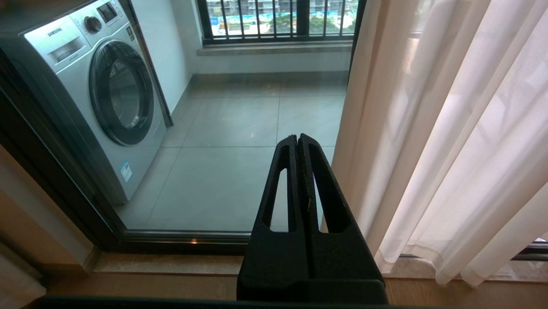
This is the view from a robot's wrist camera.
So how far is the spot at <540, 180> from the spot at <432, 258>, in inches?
16.7 inches.
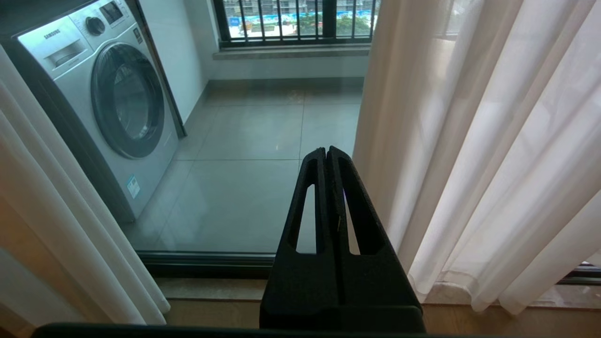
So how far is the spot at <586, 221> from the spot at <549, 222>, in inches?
2.7 inches.
